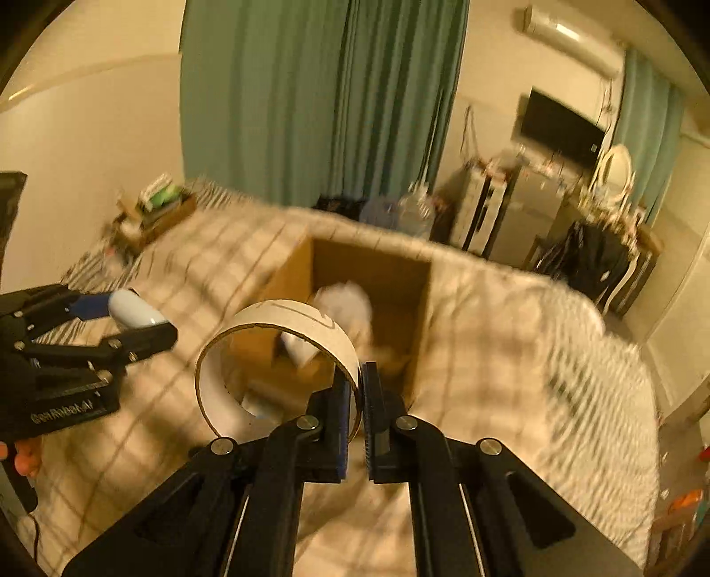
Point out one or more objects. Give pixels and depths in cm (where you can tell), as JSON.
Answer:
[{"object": "tape roll", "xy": [275, 364]}, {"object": "blanket", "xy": [510, 355], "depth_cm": 32.5}, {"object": "cardboard box", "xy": [377, 275], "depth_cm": 40.6}]

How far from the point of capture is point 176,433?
8.49 inches

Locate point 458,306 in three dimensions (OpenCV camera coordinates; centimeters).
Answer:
(16.7, 1.5, 42.0)

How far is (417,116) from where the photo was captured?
6.036ft

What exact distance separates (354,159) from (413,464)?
248.2 cm

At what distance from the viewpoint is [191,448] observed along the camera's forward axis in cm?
21.4

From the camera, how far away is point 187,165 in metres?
0.821

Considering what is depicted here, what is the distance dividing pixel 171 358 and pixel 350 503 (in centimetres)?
26.2

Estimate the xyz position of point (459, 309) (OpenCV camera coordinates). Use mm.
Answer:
(167, 19, 413)

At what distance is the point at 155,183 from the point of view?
0.509 m

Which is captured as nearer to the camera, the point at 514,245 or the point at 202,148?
the point at 202,148

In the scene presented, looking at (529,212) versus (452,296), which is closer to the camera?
(452,296)

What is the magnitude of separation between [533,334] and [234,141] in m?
1.326

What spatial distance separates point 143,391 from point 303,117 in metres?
1.852

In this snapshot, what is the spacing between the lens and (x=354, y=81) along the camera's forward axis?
1734 mm

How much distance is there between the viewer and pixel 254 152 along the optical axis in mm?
1210

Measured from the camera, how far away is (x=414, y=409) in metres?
0.300

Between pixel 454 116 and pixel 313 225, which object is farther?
pixel 454 116
